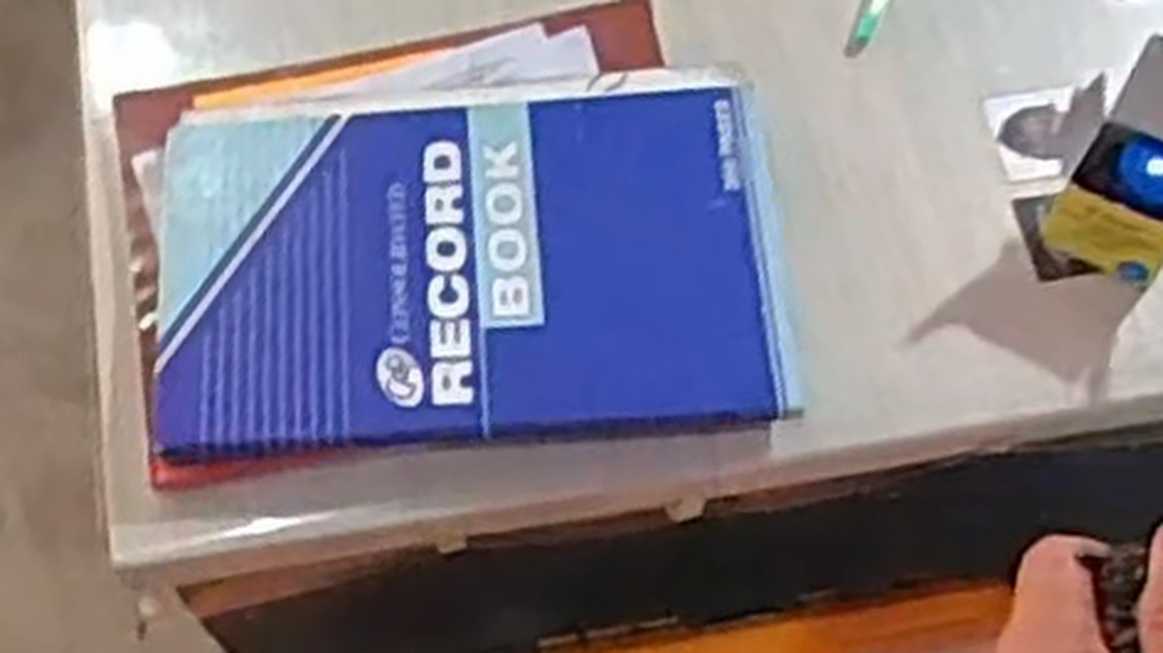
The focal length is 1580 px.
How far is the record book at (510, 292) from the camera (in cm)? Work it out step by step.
Edges: (154, 313), (775, 260)
True span ≈ 28.7 cm
Apparent span = √((775 - 154)² + (313 - 260)²) = 623 px
Depth = focal length · true span / apparent span = 1580 · 28.7 / 623 = 72.8 cm
